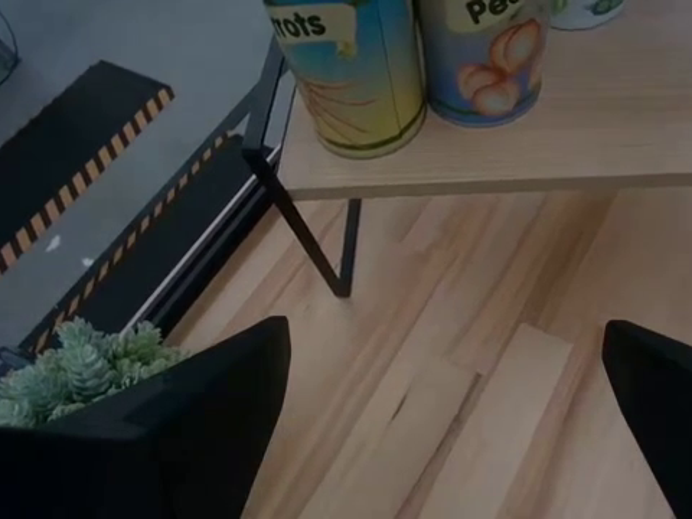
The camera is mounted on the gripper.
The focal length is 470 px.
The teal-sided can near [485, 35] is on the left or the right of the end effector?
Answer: Right
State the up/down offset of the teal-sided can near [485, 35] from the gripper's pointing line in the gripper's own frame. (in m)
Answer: Up: 0.081 metres
